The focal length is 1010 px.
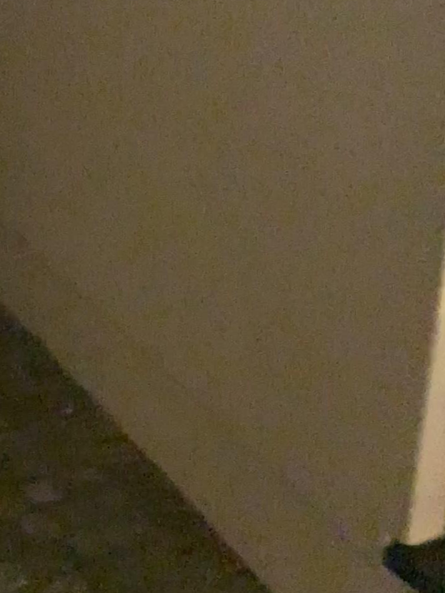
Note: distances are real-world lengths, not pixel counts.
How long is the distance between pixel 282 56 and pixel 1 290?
1.52 meters

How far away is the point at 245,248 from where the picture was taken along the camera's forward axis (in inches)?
73.4

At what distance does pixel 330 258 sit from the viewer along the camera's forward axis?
1.65m

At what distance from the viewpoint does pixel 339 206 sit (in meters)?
1.62

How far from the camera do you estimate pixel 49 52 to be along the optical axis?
8.10ft

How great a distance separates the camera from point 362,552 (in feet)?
5.44

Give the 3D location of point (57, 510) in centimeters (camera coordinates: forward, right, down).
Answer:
(210, -34, 45)

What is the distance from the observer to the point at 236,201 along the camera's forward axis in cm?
187

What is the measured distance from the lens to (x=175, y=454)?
219 cm

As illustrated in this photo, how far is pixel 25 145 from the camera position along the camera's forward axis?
2664mm

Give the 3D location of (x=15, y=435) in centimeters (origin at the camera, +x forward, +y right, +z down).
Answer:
(234, -48, 33)

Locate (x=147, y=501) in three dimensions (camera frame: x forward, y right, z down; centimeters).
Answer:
(217, -16, 44)

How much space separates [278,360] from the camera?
1.81 meters
